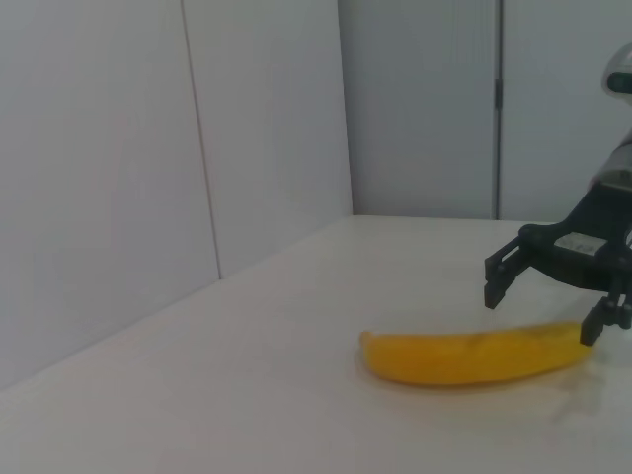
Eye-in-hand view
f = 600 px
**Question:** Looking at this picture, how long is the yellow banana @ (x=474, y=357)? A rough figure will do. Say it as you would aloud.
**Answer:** Seven inches

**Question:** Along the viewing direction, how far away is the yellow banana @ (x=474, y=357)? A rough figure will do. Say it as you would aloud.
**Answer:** Seventeen inches

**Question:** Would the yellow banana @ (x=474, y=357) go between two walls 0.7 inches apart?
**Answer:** No

